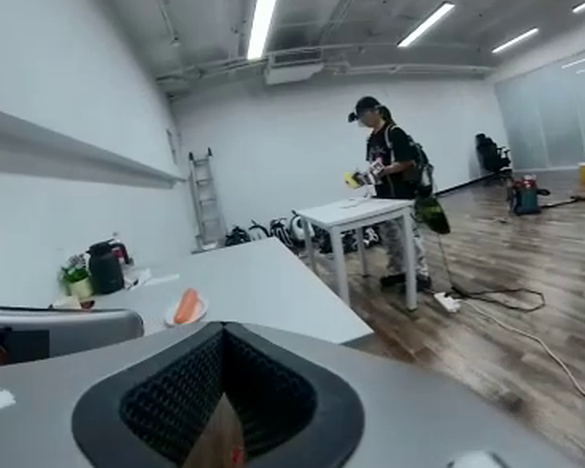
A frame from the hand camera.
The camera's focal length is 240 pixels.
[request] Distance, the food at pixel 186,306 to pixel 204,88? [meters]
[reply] 4.130 m.
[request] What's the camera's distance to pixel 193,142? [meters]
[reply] 3.556 m.
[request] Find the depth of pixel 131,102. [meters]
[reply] 1.540 m.
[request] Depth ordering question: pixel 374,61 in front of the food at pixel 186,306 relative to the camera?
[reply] No.
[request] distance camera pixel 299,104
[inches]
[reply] 154.1 in.
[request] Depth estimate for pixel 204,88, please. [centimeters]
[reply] 348.7 cm.
